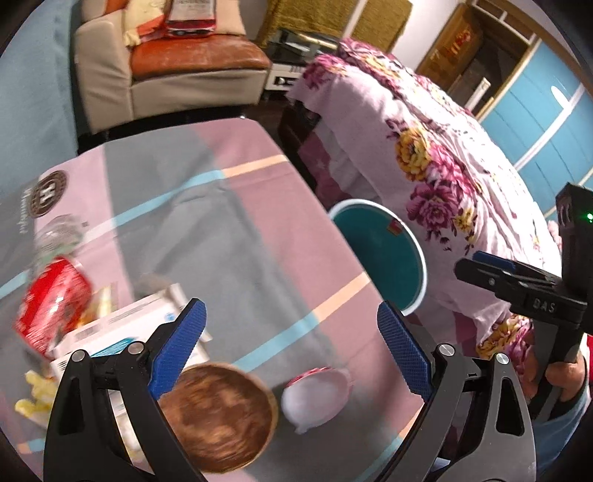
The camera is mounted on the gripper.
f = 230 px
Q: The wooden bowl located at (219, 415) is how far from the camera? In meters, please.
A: It's roughly 0.156m from the lens.
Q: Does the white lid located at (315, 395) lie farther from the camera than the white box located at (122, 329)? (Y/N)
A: Y
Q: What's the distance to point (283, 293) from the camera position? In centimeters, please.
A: Depth: 23.5cm.
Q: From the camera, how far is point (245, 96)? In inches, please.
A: The depth is 37.9in.
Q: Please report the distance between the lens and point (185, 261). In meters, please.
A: About 0.218m.
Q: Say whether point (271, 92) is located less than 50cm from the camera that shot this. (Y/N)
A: N
